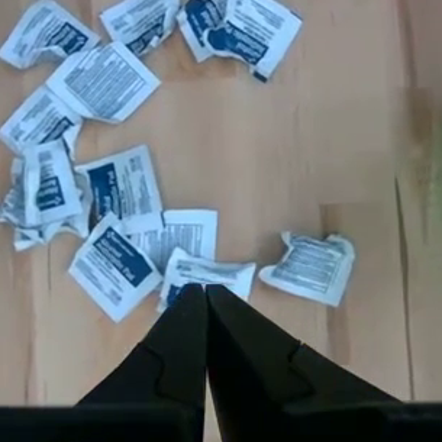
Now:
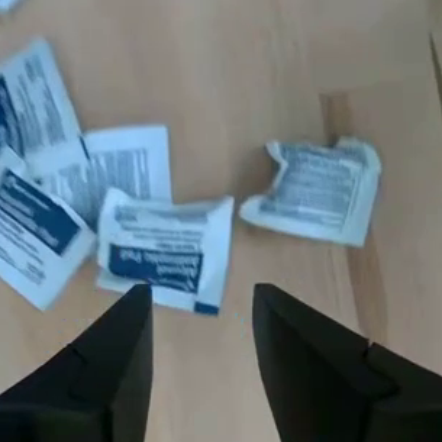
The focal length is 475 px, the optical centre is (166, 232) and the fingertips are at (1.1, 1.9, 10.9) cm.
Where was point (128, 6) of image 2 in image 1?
[202, 129]
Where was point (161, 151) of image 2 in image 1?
[212, 227]
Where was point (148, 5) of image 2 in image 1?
[215, 130]
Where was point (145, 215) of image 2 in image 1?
[196, 268]
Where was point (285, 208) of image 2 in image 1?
[288, 275]
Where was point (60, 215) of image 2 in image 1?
[140, 260]
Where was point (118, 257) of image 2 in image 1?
[174, 293]
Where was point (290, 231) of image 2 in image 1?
[290, 291]
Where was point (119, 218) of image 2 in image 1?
[179, 267]
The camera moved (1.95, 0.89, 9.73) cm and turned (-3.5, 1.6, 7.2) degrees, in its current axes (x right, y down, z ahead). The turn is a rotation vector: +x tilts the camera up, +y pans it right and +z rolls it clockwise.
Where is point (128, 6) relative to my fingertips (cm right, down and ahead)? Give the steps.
Match in image 1: (202, 129)
Lens distortion: small
Corrected for the turn = (202, 129) rotated by (3.5, -1.6, -7.2) degrees = (174, 95)
Shift in y = 95 - 6 = 89 px
Pixels from centre = 95 - 232 = -137 px
Depth = (focal length * move down - pixels from centre * move ahead) / shift = (475 * 0.89 - (-137) * 9.73) / 89 = (422.75 - (-1333.01)) / 89 = 1755.76 / 89 = 19.7 cm
Right of the camera = (x - centre x) * depth / focal length = (128 - 166) * 19.7 / 475 = -1.6 cm
Down from the camera = (y - centre y) * depth / focal length = (6 - 232) * 19.7 / 475 = -9.4 cm
Offset = (right, down, depth) - fingertips = (-1.6, -9.4, 19.7) - (1.1, 1.9, 10.9) = (-2.7, -11.3, 8.8) cm
Between the fingers? no
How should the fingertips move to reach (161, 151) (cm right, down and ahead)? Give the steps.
Match in image 1: (212, 227)
Lens distortion: small
Corrected for the turn = (212, 227) rotated by (3.5, -1.6, -7.2) degrees = (196, 193)
Shift in y = 193 - 151 = 42 px
Pixels from centre = 193 - 232 = -39 px
Depth = (focal length * move down - pixels from centre * move ahead) / shift = (475 * 0.89 - (-39) * 9.73) / 42 = (422.75 - (-379.47)) / 42 = 802.22 / 42 = 19.1 cm
Right of the camera = (x - centre x) * depth / focal length = (161 - 166) * 19.1 / 475 = -0.2 cm
Down from the camera = (y - centre y) * depth / focal length = (151 - 232) * 19.1 / 475 = -3.3 cm
Offset = (right, down, depth) - fingertips = (-0.2, -3.3, 19.1) - (1.1, 1.9, 10.9) = (-1.3, -5.2, 8.2) cm
Between the fingers? no
